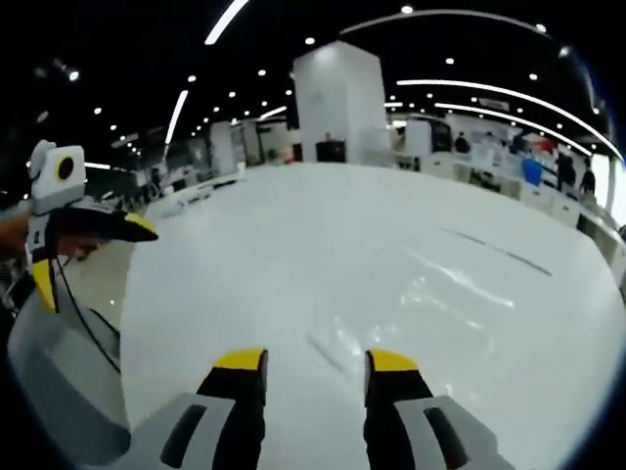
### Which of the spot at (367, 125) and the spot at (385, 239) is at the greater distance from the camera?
spot at (367, 125)

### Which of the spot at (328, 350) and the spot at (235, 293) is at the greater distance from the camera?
spot at (235, 293)

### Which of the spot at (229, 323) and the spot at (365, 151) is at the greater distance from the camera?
spot at (365, 151)

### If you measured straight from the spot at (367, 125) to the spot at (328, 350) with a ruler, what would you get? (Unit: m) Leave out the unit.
2.41

